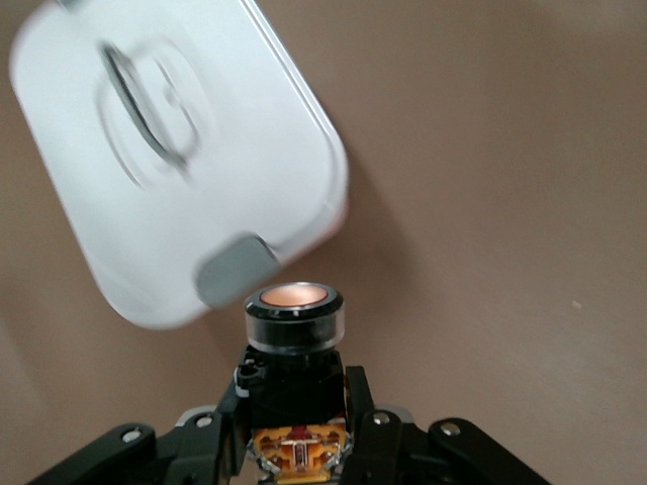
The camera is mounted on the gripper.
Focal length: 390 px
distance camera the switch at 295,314 Approximately 4.8 in.
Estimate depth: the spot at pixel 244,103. Approximately 12.0 in.
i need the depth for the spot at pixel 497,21 Approximately 16.0 in.
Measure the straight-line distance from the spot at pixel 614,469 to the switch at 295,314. Approximately 15.7 in.
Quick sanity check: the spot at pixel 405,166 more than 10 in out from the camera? Yes.
